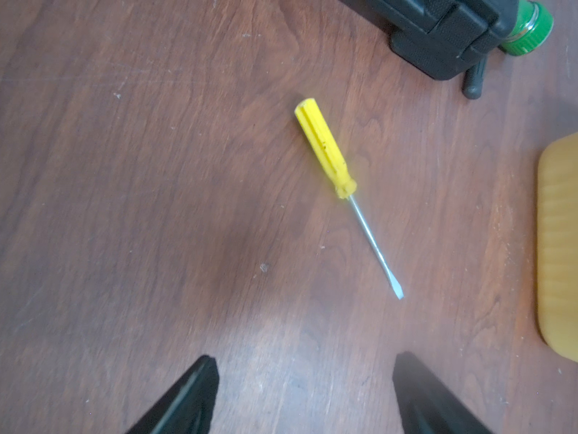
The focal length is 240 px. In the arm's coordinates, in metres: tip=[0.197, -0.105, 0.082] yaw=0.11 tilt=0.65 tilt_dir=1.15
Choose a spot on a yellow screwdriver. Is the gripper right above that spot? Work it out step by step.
Yellow screwdriver: at (346, 189)
Going straight down, the gripper lands at: (268, 310)
Offset right in the picture: about 0.054 m
Offset up in the picture: about 0.079 m
Picture right, in the arm's axes = (cos(yaw), sin(yaw)) = (cos(0.11), sin(0.11)) = (0.994, 0.110)
Picture up, in the arm's axes = (-sin(yaw), cos(yaw)) = (-0.110, 0.994)
Move = offset right * picture right + offset up * picture up = 0.054 * (0.994, 0.110) + 0.079 * (-0.110, 0.994) = (0.045, 0.084) m
Goal = tip + move = (0.197, -0.105) + (0.045, 0.084) = (0.242, -0.021) m
Length of the move = sqrt(0.045^2 + 0.084^2) = 0.095 m
Lined up (within 0.02 m)? 0.095 >= 0.02, so no
